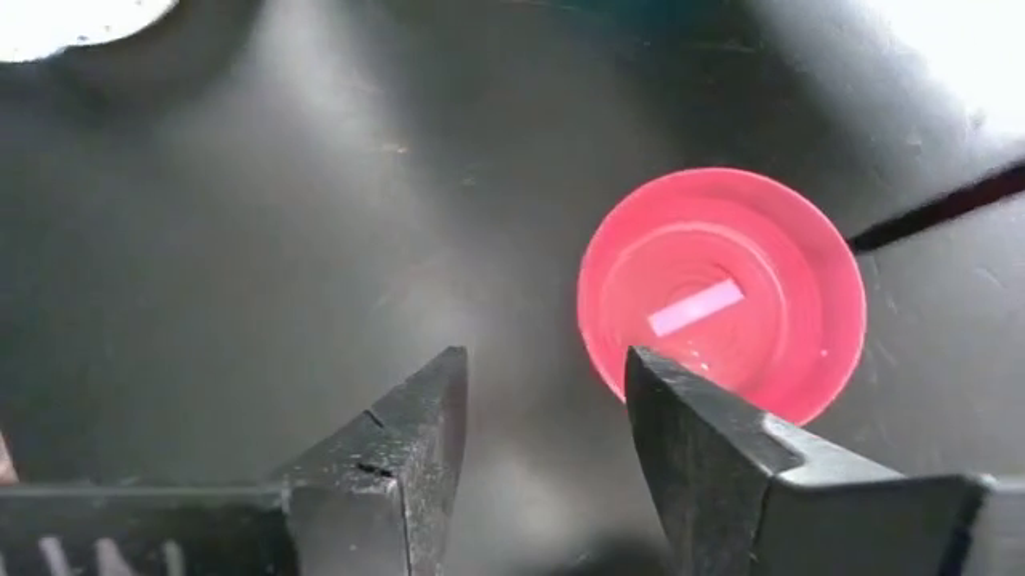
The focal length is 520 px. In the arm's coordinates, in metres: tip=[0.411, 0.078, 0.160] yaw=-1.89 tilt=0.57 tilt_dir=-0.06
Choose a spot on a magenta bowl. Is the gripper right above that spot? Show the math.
Magenta bowl: pixel (798, 301)
Spot straight below the gripper: (580, 381)
Gap right in the picture ~ 0.105 m
Gap up in the picture ~ 0.037 m
Picture right, in the arm's axes = (cos(yaw), sin(yaw)) = (cos(-1.89), sin(-1.89)) = (-0.314, -0.949)
Picture up, in the arm's axes = (-sin(yaw), cos(yaw)) = (0.949, -0.314)
Move = gap right * picture right + gap up * picture up = 0.105 * (-0.314, -0.949) + 0.037 * (0.949, -0.314) = (0.002, -0.111) m
Target = tip + move = (0.411, 0.078) + (0.002, -0.111) = (0.413, -0.033) m
Distance to move = sqrt(0.002**2 + (-0.111)**2) = 0.111 m
Lined up (within 0.02 m)? 0.111 >= 0.02, so no
